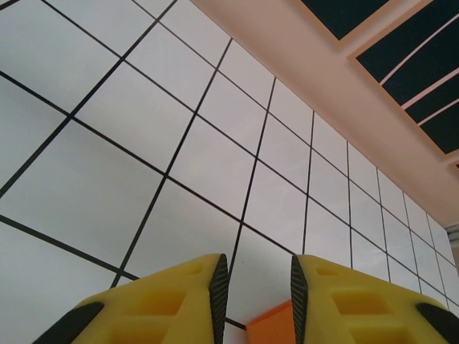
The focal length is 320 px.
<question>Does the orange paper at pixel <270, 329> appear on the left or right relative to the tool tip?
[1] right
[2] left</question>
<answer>[1]</answer>
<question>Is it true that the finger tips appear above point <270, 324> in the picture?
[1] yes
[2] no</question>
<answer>[1]</answer>
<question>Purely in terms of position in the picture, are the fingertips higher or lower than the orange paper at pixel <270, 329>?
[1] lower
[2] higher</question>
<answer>[2]</answer>
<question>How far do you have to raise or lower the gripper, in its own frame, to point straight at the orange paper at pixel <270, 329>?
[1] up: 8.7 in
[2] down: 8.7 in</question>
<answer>[2]</answer>
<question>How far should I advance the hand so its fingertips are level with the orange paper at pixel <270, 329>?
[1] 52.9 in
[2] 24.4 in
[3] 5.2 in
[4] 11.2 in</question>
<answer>[3]</answer>
